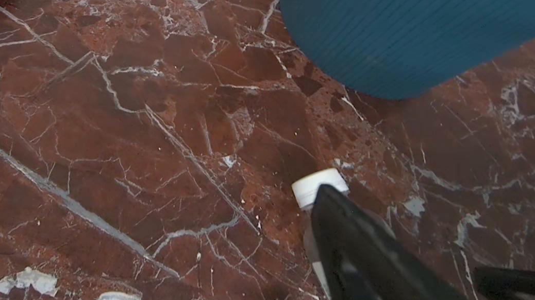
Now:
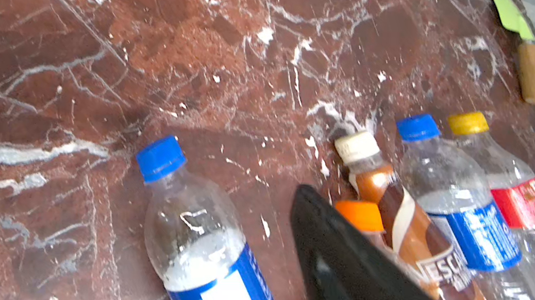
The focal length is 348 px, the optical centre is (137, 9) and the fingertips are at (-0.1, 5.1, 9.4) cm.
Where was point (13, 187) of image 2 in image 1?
out of view
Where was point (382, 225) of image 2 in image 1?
out of view
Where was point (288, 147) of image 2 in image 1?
out of view
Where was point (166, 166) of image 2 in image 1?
out of view
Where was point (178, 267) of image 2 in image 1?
out of view
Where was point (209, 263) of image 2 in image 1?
out of view
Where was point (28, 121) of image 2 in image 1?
[173, 287]
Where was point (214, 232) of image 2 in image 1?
out of view
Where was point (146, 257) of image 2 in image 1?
out of view
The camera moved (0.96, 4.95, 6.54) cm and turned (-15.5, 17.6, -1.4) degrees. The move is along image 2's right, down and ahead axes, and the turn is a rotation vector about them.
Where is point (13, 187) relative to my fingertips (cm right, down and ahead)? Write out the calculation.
Match in image 1: out of view, so can't triangulate
Depth ~ 22.3 cm
Right of the camera ~ -8.0 cm
Down from the camera ~ 10.7 cm
Offset = (right, down, depth) - fingertips = (-8.0, 10.7, 22.3) - (-0.1, 5.1, 9.4) = (-7.9, 5.6, 12.9) cm
Between the fingers? no
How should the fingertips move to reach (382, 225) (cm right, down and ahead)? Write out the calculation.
Match in image 1: out of view, so can't triangulate
Depth ~ 26.1 cm
Right of the camera ~ 18.4 cm
Down from the camera ~ 15.2 cm
Offset = (right, down, depth) - fingertips = (18.4, 15.2, 26.1) - (-0.1, 5.1, 9.4) = (18.5, 10.1, 16.7) cm
Between the fingers? no
